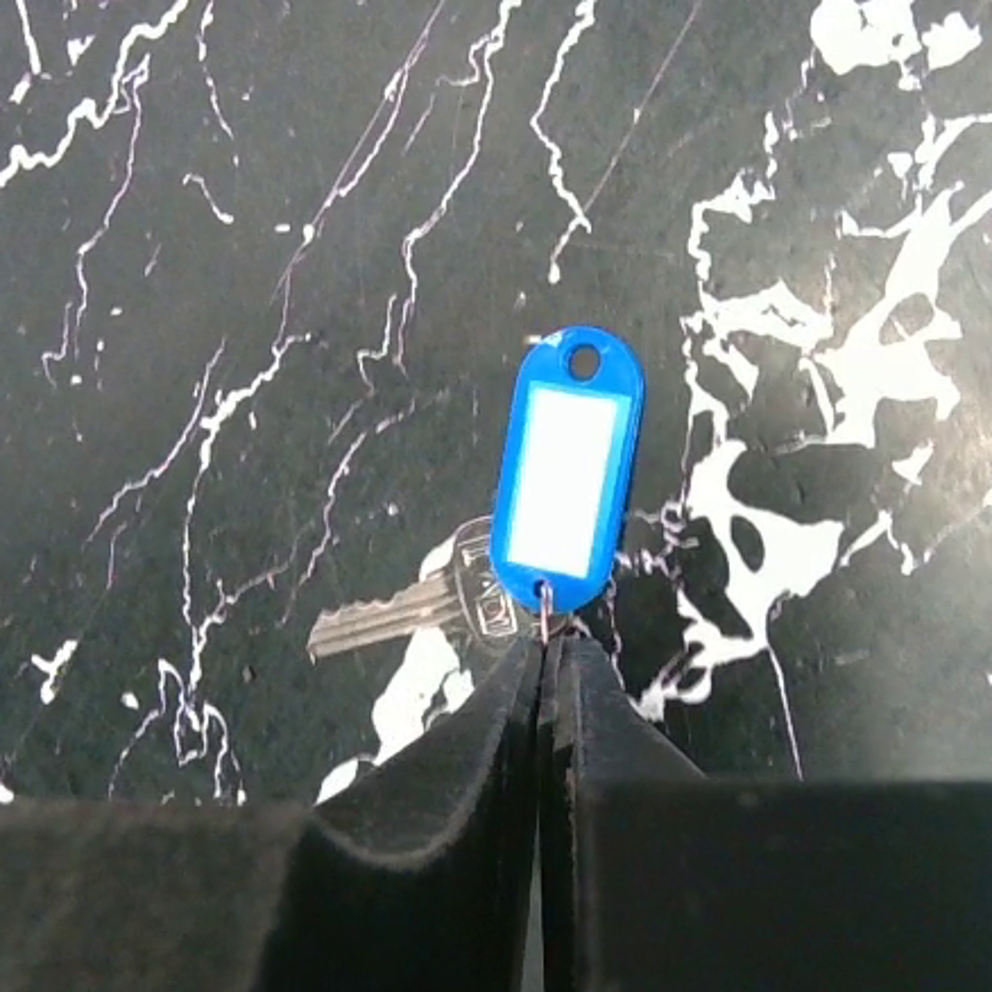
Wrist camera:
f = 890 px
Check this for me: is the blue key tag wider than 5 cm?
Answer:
no
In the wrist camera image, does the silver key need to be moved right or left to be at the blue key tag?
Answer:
right
